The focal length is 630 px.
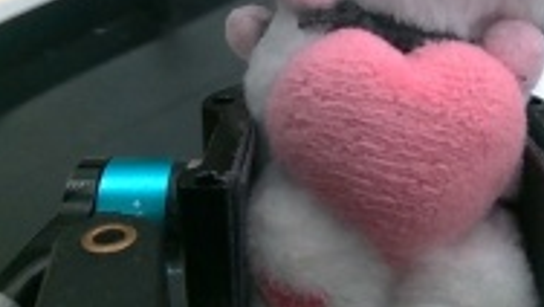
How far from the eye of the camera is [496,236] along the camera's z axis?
0.084 metres

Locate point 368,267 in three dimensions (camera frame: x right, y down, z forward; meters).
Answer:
(0.013, 0.015, 0.082)

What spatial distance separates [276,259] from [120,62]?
0.237 m

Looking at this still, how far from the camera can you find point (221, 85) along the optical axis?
11.59 inches

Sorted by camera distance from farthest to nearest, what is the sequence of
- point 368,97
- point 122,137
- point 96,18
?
point 96,18, point 122,137, point 368,97

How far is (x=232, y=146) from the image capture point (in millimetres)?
87

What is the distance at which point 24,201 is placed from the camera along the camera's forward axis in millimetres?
267

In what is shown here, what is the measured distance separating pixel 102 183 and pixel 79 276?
22 mm

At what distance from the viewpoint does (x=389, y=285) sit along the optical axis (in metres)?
0.083

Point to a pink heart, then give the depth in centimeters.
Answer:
(406, 73), 7.8 centimeters

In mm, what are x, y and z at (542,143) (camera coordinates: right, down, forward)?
(39, -1, 88)

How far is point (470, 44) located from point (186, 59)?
0.755 ft

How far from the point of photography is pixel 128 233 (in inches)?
2.97

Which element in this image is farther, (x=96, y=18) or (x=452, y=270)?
(x=96, y=18)

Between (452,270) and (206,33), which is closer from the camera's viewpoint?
(452,270)

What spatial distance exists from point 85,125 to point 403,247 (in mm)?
228

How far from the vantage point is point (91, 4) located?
0.296 meters

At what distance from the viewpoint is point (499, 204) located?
0.289ft
